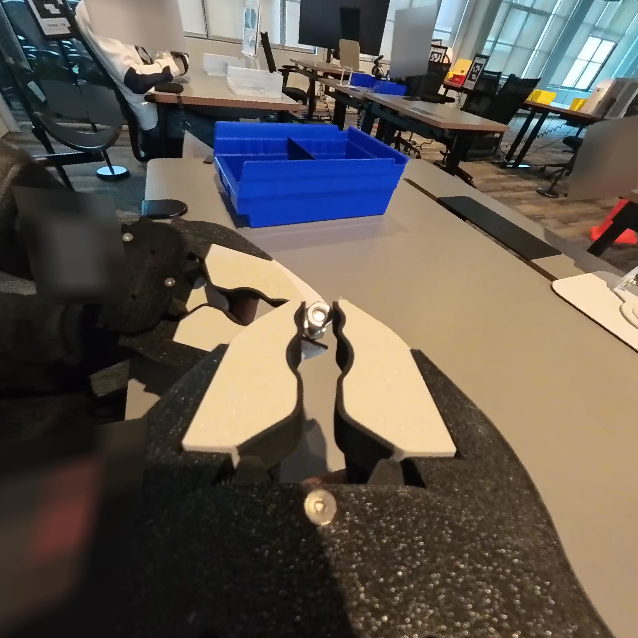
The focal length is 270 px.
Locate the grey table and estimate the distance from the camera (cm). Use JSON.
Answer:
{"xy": [431, 310], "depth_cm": 34.4}

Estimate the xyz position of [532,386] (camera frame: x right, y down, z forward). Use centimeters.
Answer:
(22.2, 7.0, 27.8)

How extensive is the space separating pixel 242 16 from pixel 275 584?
7.684 meters

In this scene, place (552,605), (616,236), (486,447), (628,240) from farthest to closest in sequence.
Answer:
(628,240), (616,236), (486,447), (552,605)

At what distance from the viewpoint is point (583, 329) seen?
351 mm

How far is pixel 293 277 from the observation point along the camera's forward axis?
172mm

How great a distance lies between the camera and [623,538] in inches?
7.63

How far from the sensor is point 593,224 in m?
2.821

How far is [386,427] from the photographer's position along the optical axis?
6.6 cm

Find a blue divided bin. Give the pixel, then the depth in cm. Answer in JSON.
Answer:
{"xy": [303, 179], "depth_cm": 39.9}

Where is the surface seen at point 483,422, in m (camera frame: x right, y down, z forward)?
(0.042, 0.026, 0.068)

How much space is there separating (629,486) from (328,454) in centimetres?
24.9

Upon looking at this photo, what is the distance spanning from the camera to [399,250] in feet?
1.442

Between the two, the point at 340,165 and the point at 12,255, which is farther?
the point at 340,165

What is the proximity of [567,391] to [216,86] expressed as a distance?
218.5 centimetres

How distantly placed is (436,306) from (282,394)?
0.323 metres

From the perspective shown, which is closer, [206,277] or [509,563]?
[509,563]

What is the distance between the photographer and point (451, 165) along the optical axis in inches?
93.28

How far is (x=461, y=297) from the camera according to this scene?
0.371 metres
